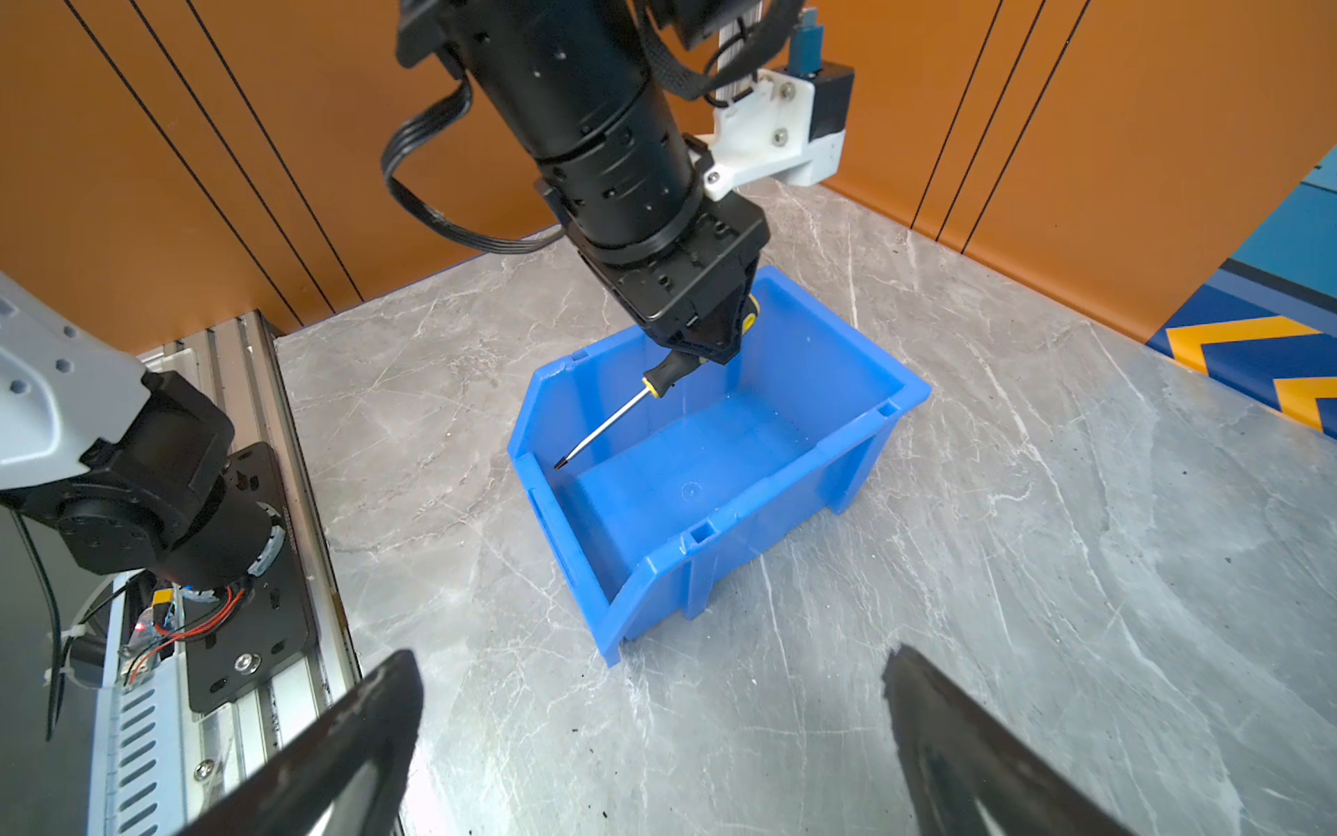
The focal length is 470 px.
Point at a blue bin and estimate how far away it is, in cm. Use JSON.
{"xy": [721, 462], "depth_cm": 39.2}
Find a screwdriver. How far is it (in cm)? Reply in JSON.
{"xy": [675, 370], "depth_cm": 27.8}
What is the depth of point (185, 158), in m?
0.44
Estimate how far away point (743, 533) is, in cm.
28.1
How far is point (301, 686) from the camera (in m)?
0.30
